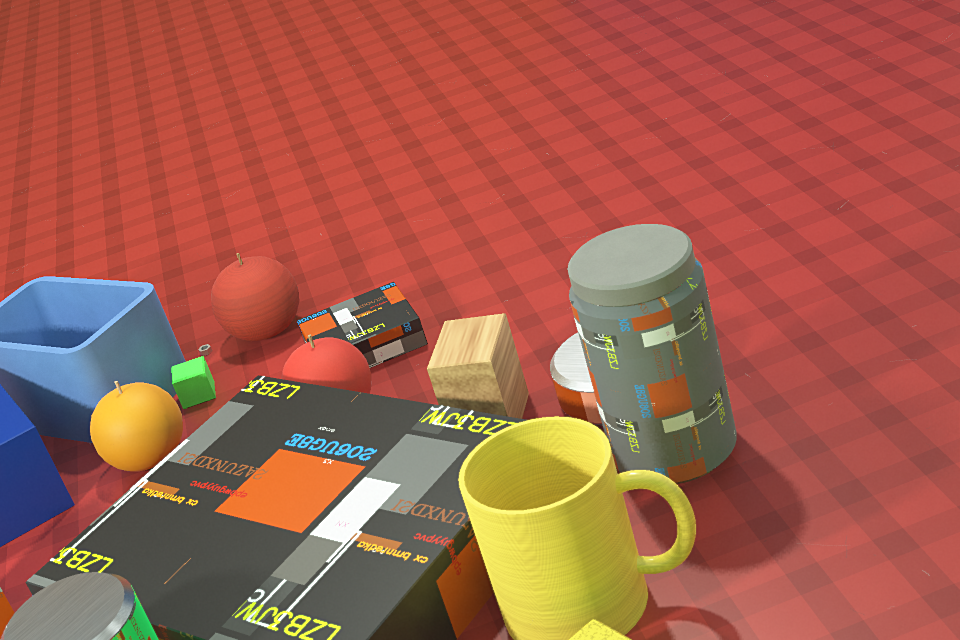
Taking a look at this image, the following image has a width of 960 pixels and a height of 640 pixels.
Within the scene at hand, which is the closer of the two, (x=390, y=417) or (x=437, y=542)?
(x=437, y=542)

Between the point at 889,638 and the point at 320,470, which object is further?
the point at 320,470

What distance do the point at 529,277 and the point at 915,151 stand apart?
33.9 centimetres

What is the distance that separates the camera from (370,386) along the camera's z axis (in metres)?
1.043

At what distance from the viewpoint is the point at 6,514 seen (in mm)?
1021

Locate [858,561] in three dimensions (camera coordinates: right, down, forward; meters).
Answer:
(0.210, 0.134, 0.790)

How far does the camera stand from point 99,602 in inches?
29.59

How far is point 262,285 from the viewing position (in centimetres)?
115.6

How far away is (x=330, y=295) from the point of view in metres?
1.233

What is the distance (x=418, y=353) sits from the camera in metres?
1.110

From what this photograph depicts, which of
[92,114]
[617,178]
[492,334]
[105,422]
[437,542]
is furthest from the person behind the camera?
[92,114]

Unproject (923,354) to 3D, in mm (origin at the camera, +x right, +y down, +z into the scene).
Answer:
(293, 23, 939)

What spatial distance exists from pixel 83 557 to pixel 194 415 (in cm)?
24.3

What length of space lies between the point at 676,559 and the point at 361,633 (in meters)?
0.177

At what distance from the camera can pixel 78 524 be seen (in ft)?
3.368

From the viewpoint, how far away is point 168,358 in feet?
3.755

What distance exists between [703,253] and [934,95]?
11.86 inches

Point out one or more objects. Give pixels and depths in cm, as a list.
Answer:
- mug (567, 538): 74.5 cm
- box (370, 324): 111.4 cm
